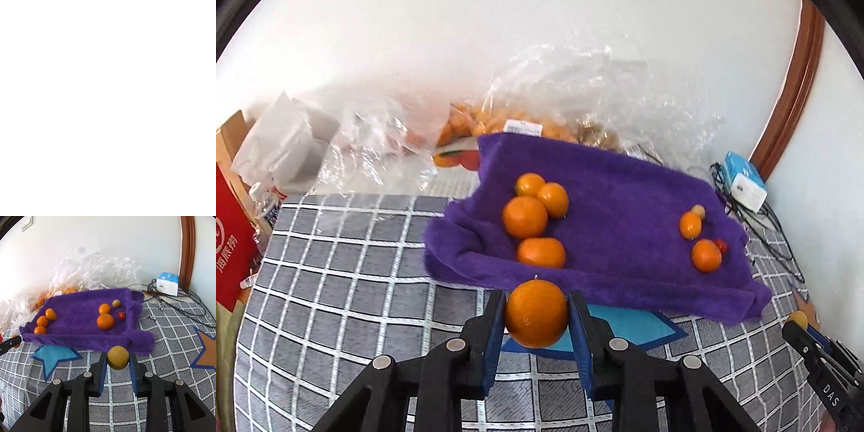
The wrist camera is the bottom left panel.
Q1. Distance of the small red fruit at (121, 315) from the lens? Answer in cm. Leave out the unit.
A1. 25.7

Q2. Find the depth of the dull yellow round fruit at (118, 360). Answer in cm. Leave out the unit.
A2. 10.0

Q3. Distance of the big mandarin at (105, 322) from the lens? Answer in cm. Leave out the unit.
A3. 23.9

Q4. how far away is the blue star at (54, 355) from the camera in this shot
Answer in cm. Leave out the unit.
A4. 22.5

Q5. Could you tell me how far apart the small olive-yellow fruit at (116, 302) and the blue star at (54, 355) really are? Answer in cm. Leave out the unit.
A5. 22.5

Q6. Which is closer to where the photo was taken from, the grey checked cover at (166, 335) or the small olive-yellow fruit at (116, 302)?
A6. grey checked cover

